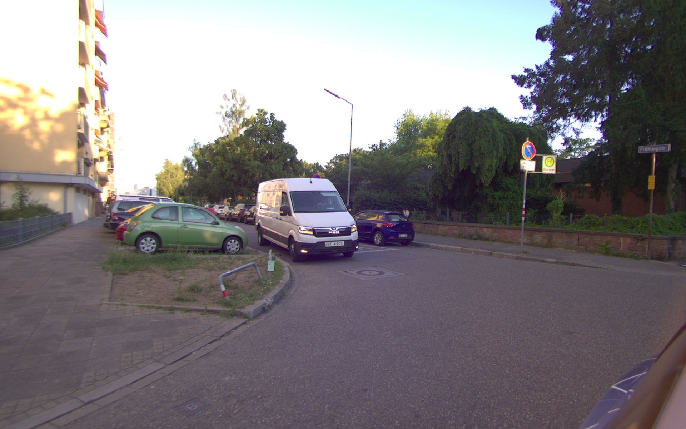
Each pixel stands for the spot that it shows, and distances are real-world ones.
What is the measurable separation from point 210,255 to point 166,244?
1.31 metres

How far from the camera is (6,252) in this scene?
8911 millimetres

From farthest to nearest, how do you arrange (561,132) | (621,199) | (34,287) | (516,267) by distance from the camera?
(561,132) → (621,199) → (516,267) → (34,287)

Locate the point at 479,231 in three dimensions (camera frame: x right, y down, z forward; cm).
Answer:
(630, 90, 1580)

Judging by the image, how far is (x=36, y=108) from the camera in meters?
20.7

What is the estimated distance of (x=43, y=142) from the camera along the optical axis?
20.9m

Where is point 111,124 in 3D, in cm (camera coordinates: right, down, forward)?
(-3306, -1199, 5159)

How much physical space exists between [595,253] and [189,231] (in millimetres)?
12881

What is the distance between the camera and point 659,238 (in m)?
10.6

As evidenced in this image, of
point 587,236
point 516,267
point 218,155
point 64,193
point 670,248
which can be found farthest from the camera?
point 218,155

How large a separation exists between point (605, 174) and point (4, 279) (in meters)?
24.8

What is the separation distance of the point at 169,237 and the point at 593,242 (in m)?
13.7

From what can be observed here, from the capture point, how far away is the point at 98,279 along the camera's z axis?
654cm

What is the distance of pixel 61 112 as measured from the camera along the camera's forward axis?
21.4 metres

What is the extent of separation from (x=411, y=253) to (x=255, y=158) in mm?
36023

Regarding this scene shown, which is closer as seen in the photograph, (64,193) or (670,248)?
(670,248)

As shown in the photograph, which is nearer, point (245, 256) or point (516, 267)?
point (516, 267)

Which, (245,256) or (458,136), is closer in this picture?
(245,256)

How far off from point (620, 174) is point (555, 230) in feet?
27.6

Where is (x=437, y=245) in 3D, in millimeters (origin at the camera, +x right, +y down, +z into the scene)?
(4002, 1337, 14285)

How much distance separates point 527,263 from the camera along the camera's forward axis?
387 inches

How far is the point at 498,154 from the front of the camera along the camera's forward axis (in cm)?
1470

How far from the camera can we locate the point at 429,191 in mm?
19472
